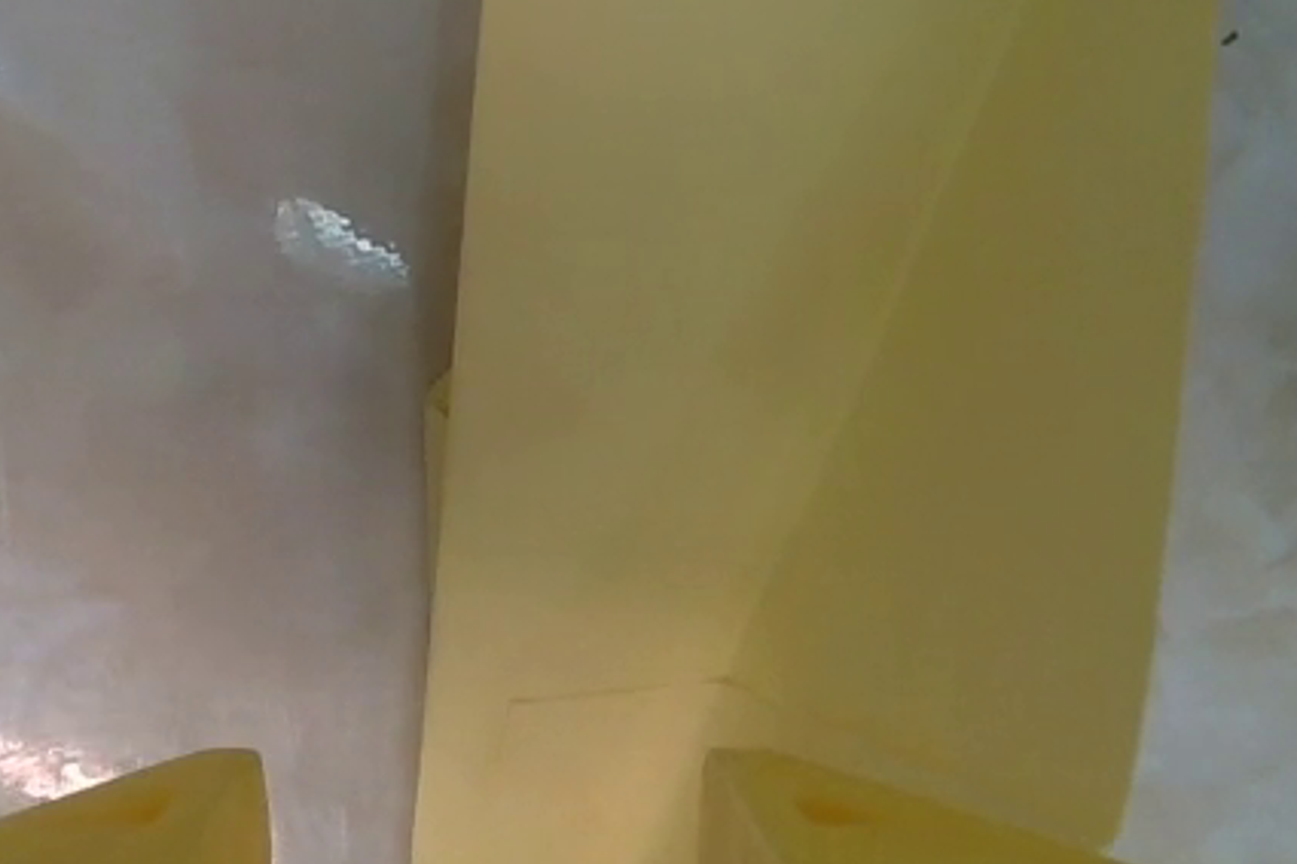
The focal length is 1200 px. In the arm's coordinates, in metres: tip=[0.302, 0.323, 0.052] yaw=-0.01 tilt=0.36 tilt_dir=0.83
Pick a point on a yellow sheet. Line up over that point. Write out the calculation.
Yellow sheet: at (801, 474)
Spot straight below the gripper: (386, 593)
Error right in the picture ≈ 0.051 m
Error up in the picture ≈ 0.011 m
Picture right, in the arm's axes = (cos(yaw), sin(yaw)) = (cos(-0.01), sin(-0.01)) = (1.000, -0.010)
Picture up, in the arm's axes = (-sin(yaw), cos(yaw)) = (0.010, 1.000)
Move = error right * picture right + error up * picture up = 0.051 * (1.000, -0.010) + 0.011 * (0.010, 1.000) = (0.051, 0.010) m
New position = tip + move = (0.302, 0.323) + (0.051, 0.010) = (0.353, 0.333) m
Distance to move = sqrt(0.051^2 + 0.010^2) = 0.052 m
Already lined up (within 0.02 m)? 0.052 >= 0.02, so no
